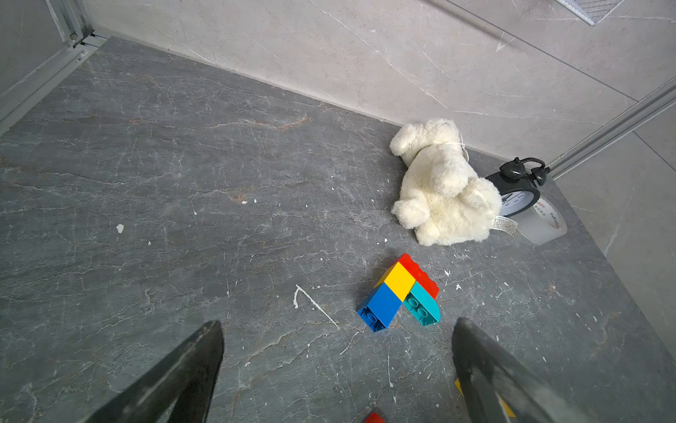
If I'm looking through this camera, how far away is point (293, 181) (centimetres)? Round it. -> I'd say 37cm.
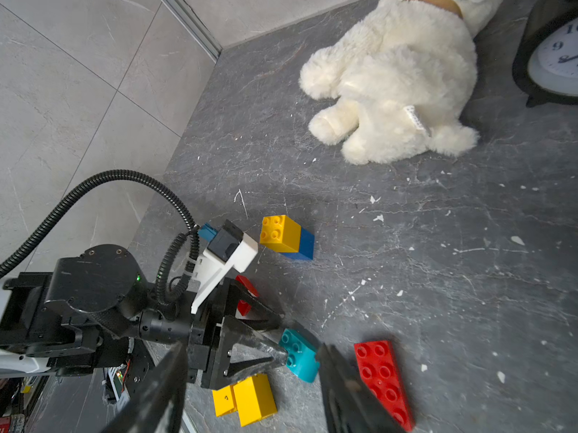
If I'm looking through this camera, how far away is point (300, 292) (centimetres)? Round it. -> I'd say 32cm.
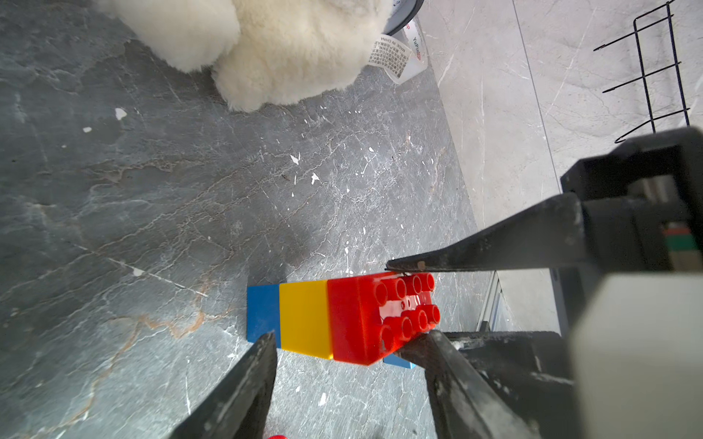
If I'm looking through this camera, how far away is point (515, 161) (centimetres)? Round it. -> I'd say 60cm.
